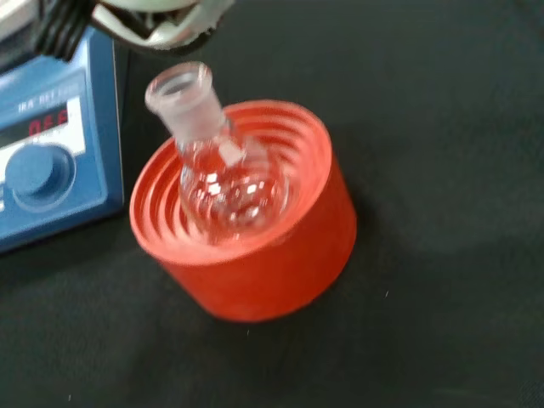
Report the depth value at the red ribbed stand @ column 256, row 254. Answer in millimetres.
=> 195 mm
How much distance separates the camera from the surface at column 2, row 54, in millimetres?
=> 345 mm
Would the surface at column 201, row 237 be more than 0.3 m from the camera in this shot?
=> nope
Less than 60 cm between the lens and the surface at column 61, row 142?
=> yep
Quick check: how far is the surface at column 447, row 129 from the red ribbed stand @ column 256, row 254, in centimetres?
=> 13.4 cm
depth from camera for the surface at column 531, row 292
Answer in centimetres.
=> 20.1 cm
